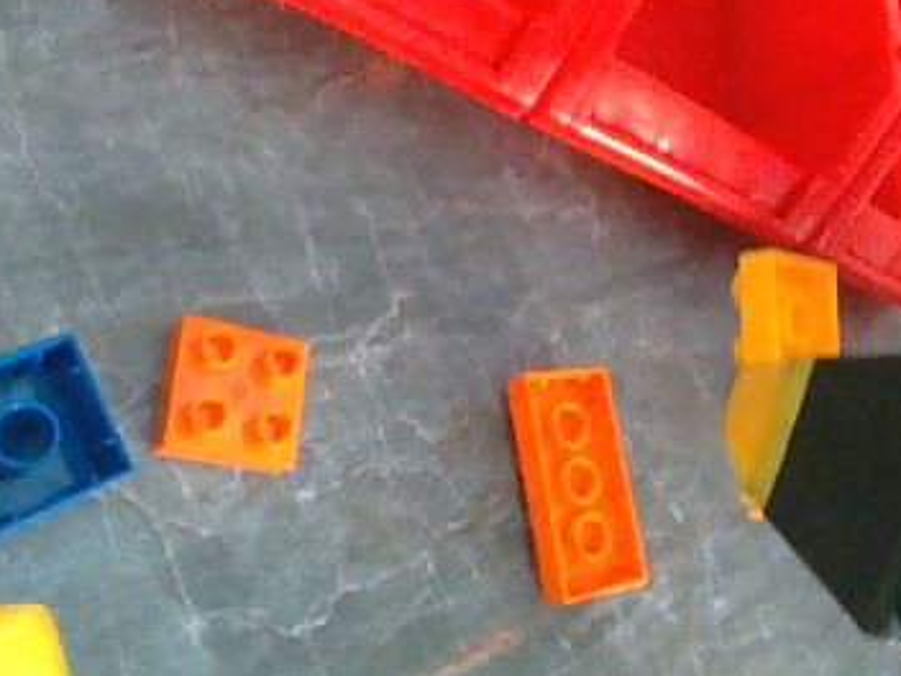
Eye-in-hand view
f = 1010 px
Claim one: the orange brick at [564, 416] sits left of the blue brick at [14, 431]. Claim two: the orange brick at [564, 416] sits right of the blue brick at [14, 431]. Which claim is true, the second claim or the first claim?
[A] the first claim
[B] the second claim
Answer:
[B] the second claim
At a constant speed, which of the orange brick at [564, 416] or the blue brick at [14, 431] would the camera reach sooner if heading straight for it?
[A] the orange brick
[B] the blue brick
Answer:
[B] the blue brick
If you push the blue brick at [14, 431] toward the centre of the photo, on which side of it are you, left or right?
[A] right
[B] left
Answer:
[B] left
A rope from the camera is just long enough to reach the blue brick at [14, 431]. Would it reach the orange brick at [564, 416] too?
[A] no
[B] yes
Answer:
[A] no
